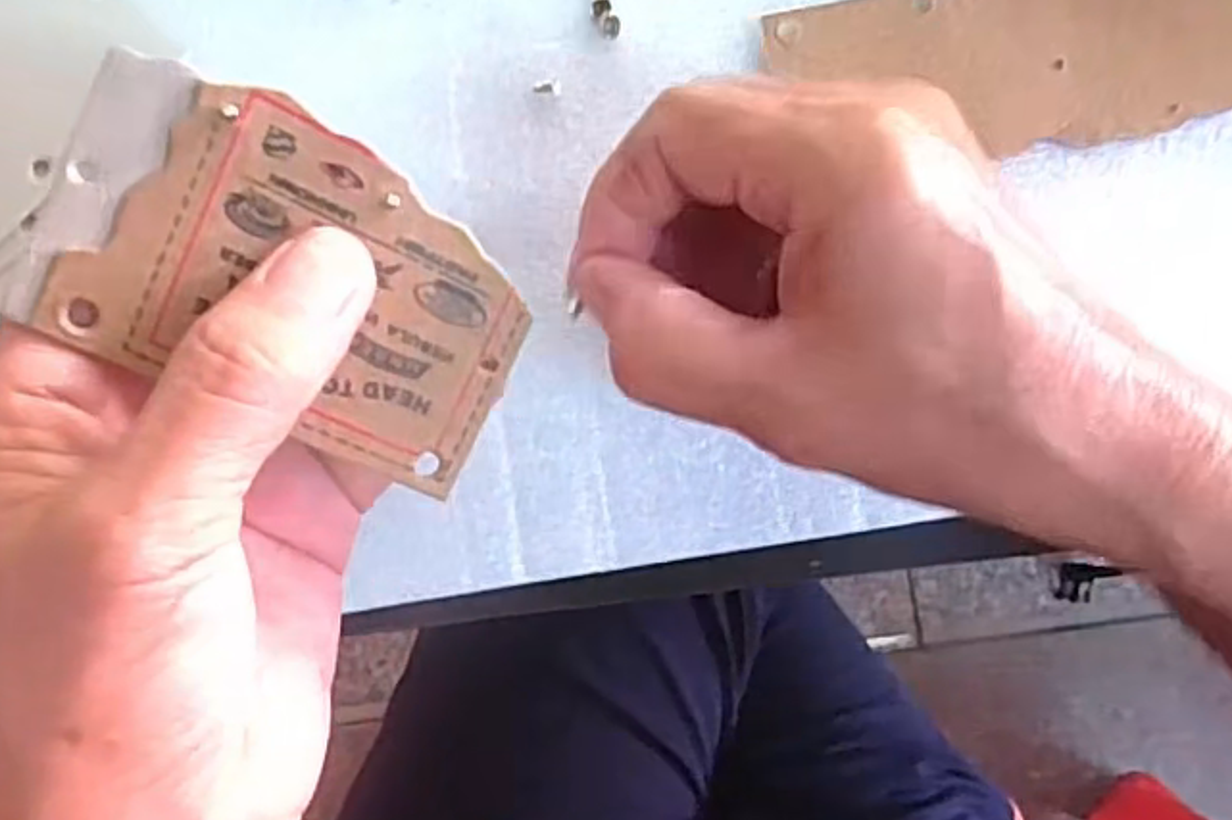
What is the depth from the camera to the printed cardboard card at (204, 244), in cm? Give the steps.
Edges: (55, 178), (512, 370)
Physical size across the view ≈ 9.1 cm
Size in the image = √((512 − 55)² + (370 − 178)²) = 496 px
Focal length ≈ 1070 px
Distance from the camera = focal length × physical size ÷ size in the image = 1070 × 9.1 ÷ 496 = 19.6 cm
